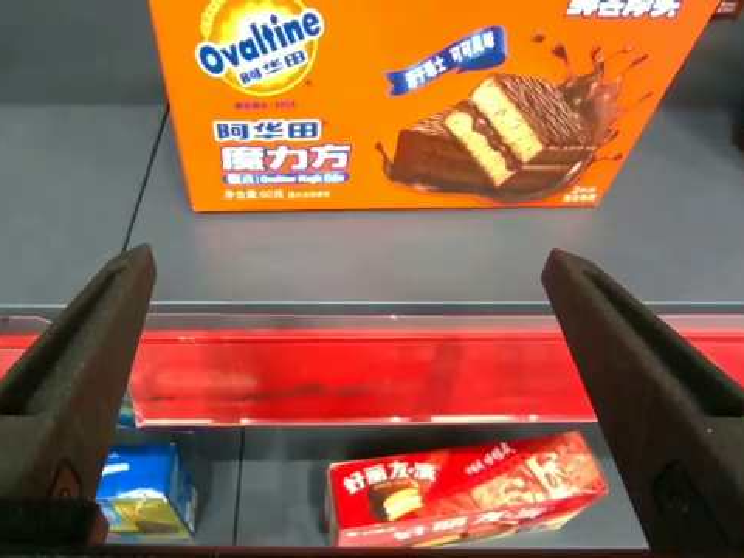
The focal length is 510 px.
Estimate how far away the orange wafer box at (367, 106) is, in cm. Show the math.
Physical span ~ 18.0 cm
Edges: (171, 106), (656, 106)
Span in the image = 656 - 171 = 485 px
Distance from the camera = focal length * physical span / span in the image = 510 * 18.0 / 485 = 18.9 cm
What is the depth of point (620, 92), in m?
0.186
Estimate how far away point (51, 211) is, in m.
0.224
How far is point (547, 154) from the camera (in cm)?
20.6
